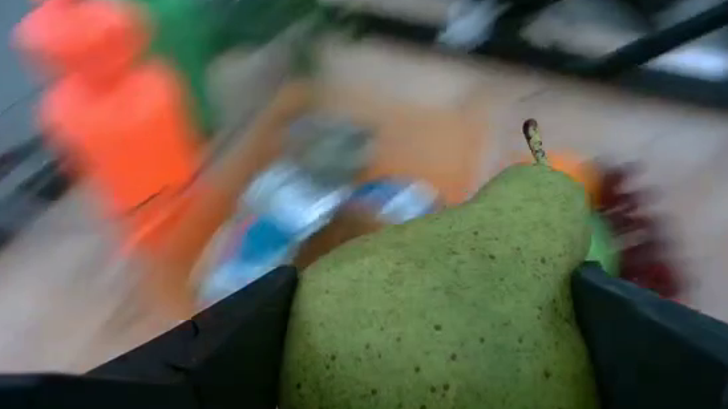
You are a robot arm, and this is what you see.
Query: How big is the gap between the gripper tips and the green pear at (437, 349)? Measure in cm. Just the number.
Result: 3.3
